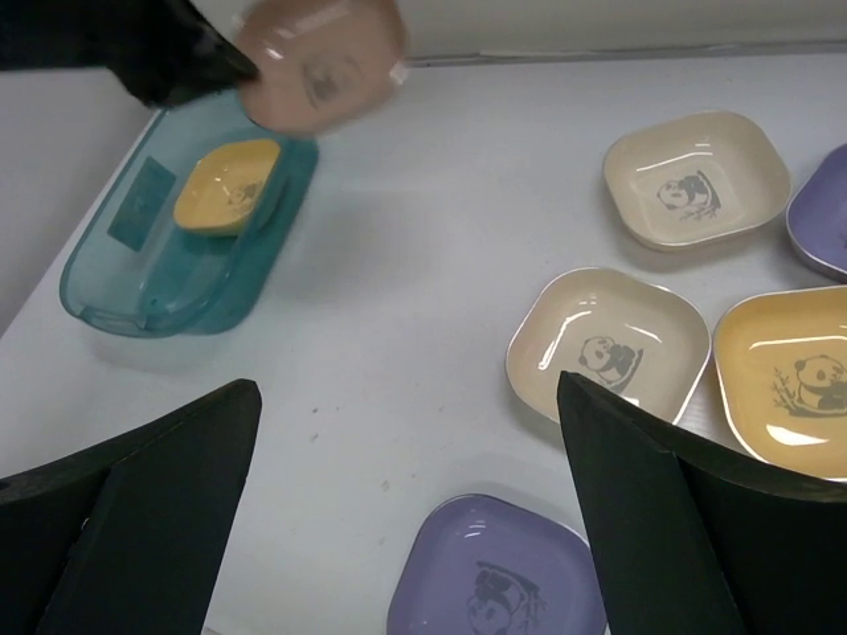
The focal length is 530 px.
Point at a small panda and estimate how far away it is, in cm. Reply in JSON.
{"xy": [822, 376], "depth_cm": 39.4}
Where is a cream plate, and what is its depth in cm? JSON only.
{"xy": [695, 179], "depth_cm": 50.4}
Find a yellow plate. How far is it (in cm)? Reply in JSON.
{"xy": [225, 185], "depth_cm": 69.1}
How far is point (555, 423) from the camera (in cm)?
44.1
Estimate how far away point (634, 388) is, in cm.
43.3
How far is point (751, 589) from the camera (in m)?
0.062
